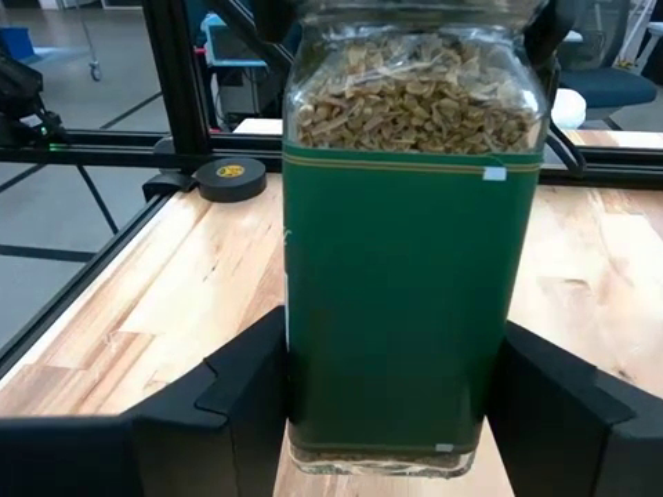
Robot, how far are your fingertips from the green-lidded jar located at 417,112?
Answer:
From the fingertips, the distance to the green-lidded jar located at 417,112 comes to 2.3 inches.
